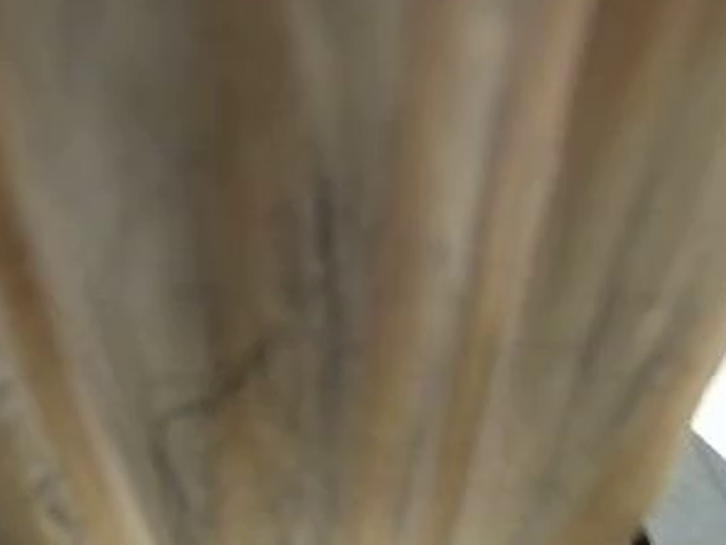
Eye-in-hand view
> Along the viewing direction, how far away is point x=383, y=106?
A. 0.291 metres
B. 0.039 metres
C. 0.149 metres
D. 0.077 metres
B. 0.039 metres
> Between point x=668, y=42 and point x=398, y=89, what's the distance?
0.014 metres
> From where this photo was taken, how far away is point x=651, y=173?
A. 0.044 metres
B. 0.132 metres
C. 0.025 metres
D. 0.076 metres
A. 0.044 metres
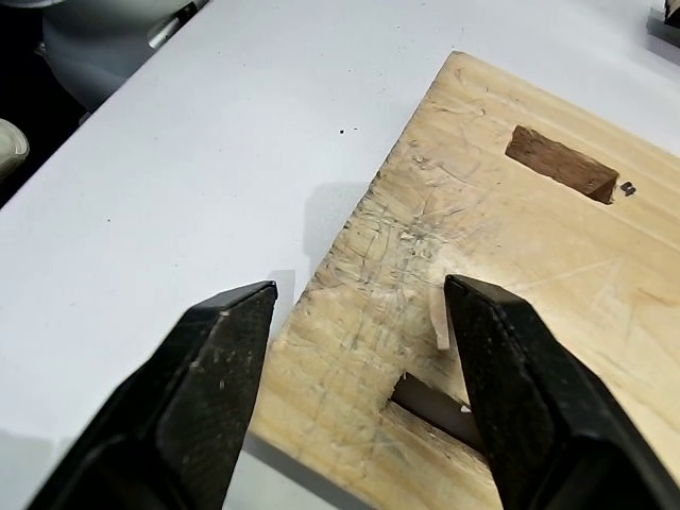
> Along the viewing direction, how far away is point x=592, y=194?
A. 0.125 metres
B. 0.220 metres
A. 0.125 metres
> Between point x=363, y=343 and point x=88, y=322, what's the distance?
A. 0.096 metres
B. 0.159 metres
A. 0.096 metres
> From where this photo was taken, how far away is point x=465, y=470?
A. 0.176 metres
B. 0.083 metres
B. 0.083 metres
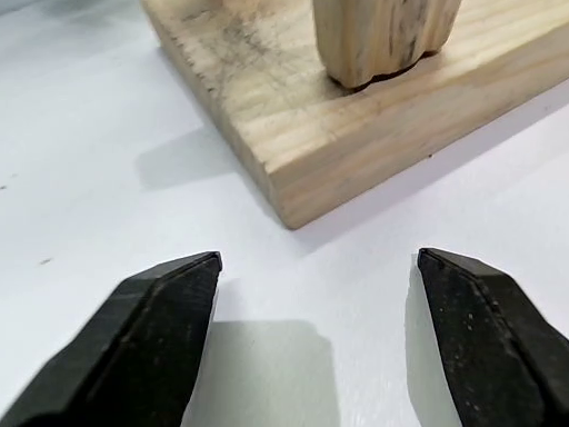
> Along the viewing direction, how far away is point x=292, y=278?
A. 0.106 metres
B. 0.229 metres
A. 0.106 metres
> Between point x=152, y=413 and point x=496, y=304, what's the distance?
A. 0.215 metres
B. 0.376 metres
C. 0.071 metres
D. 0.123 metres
C. 0.071 metres
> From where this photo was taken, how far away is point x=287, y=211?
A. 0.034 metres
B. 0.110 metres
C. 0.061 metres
B. 0.110 metres
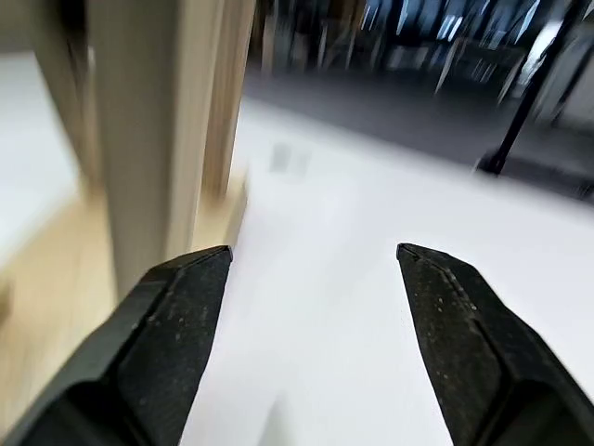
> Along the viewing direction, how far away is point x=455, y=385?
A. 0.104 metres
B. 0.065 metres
B. 0.065 metres
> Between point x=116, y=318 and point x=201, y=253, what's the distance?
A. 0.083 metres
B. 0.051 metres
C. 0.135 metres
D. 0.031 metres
D. 0.031 metres
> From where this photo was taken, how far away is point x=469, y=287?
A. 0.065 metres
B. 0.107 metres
A. 0.065 metres
